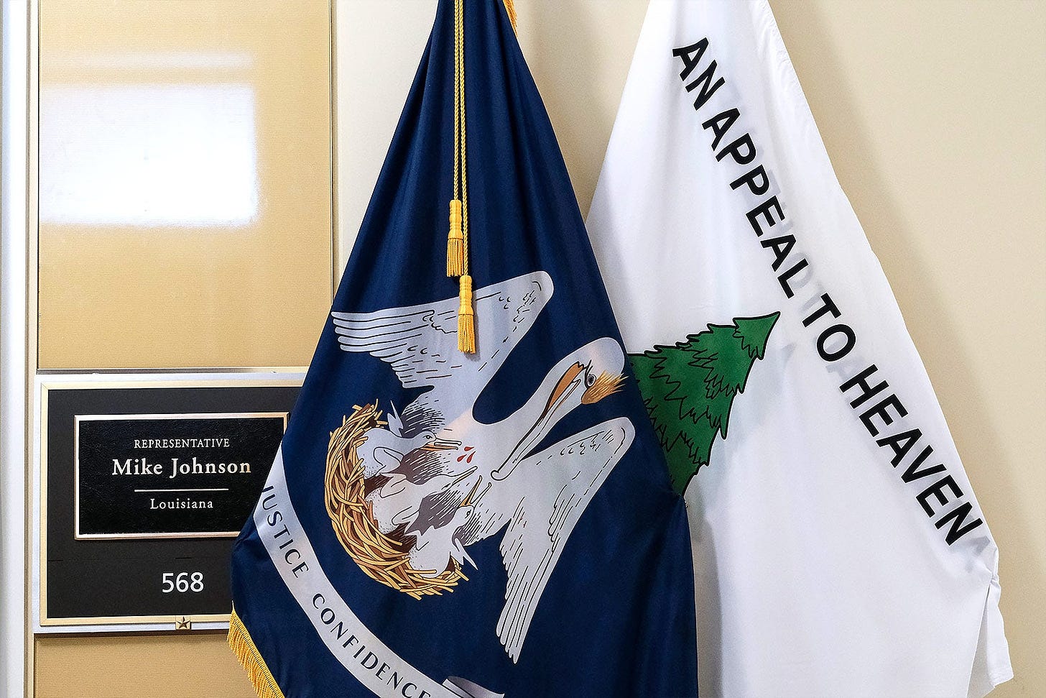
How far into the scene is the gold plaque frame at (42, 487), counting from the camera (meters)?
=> 0.930 meters
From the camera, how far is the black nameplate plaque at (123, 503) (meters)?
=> 0.927 meters
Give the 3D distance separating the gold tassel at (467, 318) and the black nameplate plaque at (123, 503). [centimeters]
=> 44.1 centimeters
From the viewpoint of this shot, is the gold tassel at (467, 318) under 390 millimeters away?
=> no
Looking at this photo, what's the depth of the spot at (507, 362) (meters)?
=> 0.862 meters
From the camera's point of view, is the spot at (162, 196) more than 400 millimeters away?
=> yes
